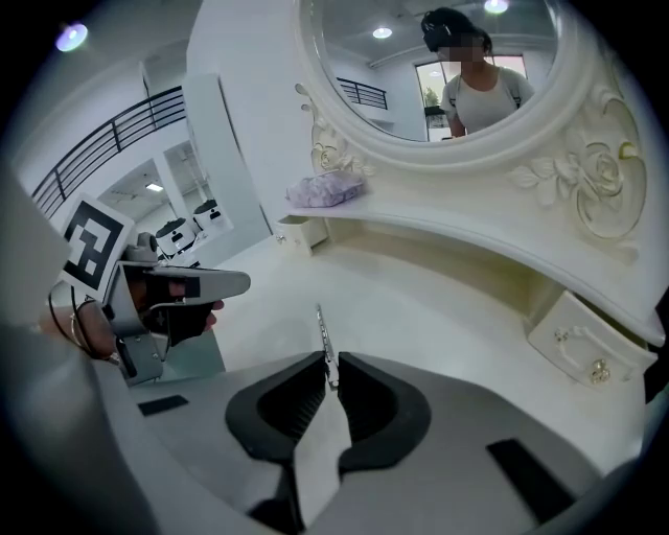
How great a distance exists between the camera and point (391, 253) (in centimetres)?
29.3

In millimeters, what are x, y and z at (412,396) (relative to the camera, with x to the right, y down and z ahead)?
(32, 50, 51)

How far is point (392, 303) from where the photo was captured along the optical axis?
20.2cm

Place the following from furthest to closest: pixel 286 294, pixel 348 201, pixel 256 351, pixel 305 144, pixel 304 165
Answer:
1. pixel 304 165
2. pixel 305 144
3. pixel 348 201
4. pixel 286 294
5. pixel 256 351

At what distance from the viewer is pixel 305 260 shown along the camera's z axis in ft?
1.126

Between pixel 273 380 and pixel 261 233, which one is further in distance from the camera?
pixel 261 233

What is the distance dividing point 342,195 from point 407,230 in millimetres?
153

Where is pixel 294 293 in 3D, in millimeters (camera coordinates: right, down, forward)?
(-69, 33, 266)

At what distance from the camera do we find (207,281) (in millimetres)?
120

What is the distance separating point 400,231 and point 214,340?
16.46 inches

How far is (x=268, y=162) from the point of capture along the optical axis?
2.147ft

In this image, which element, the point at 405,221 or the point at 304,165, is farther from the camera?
the point at 304,165

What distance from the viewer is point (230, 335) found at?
218mm

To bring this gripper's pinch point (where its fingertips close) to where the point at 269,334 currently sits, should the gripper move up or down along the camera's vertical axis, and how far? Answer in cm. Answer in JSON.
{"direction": "down", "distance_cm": 3.3}

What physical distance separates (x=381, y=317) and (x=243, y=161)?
1.262 m

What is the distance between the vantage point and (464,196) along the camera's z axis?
7.56 inches

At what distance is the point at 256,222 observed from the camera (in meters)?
1.088

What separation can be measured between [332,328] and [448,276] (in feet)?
0.626

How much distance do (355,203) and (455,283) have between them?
22.8 centimetres

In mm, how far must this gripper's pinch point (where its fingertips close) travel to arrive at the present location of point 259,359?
127

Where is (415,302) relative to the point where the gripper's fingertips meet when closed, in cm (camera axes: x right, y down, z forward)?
(11.4, -1.5, 8.7)

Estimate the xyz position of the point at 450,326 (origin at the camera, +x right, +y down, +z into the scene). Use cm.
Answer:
(13.4, 6.1, 15.4)

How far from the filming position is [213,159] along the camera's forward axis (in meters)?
0.734

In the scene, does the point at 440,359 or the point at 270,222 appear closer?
the point at 440,359

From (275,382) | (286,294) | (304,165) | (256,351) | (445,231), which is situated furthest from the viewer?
(304,165)

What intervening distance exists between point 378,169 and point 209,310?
0.365m

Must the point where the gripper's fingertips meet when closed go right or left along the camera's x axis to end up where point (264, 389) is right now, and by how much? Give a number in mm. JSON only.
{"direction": "left", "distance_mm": 24}
